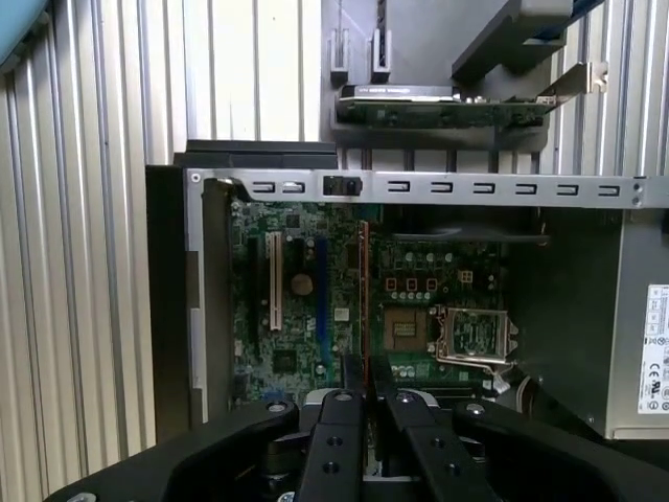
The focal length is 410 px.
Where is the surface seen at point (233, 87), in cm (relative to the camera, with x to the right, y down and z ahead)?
(-9.1, -15.1, 36.8)

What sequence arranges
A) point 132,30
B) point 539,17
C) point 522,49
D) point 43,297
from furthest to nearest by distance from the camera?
point 43,297
point 132,30
point 522,49
point 539,17

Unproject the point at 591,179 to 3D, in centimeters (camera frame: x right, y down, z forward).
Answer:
(13.3, -4.0, 21.3)

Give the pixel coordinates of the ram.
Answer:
(364,278)

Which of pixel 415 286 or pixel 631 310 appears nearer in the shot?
pixel 631 310

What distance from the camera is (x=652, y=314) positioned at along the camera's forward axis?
0.237 m

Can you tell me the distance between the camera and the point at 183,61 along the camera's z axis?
36.5cm

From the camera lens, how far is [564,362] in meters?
0.289

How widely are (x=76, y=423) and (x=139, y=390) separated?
72 mm

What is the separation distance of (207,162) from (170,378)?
0.389ft

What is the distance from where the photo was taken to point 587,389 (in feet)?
0.858

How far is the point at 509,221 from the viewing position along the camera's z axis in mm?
234

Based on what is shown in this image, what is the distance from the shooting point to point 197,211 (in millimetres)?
218

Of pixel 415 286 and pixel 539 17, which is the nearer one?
pixel 539 17

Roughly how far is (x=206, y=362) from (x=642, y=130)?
1.387 ft

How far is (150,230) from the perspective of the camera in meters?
0.213

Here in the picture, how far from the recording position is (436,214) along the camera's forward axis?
232 mm

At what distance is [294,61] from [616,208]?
0.281 meters
